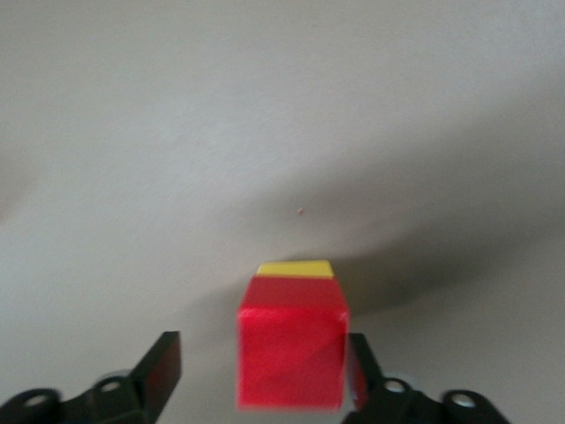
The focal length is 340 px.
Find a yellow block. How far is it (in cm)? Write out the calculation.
Location: (303, 268)
Opposite edges: (260, 267), (332, 269)
Apparent size = sqrt((332 - 260)**2 + (269 - 267)**2) = 72 px
Real size ~ 5.1 cm
Depth = focal length * real size / apparent size = 340 * 5.1 / 72 = 24.1 cm
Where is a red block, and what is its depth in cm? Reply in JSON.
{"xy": [293, 320], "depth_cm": 15.4}
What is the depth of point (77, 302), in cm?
26.0
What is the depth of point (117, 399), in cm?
10.2
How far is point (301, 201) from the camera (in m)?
0.245
